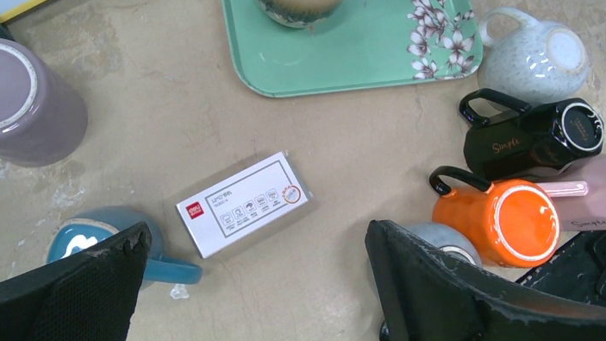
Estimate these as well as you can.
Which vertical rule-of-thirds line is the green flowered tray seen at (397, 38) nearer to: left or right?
right
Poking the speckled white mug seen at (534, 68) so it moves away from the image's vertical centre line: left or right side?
left
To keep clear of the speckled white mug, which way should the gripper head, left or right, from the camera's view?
left
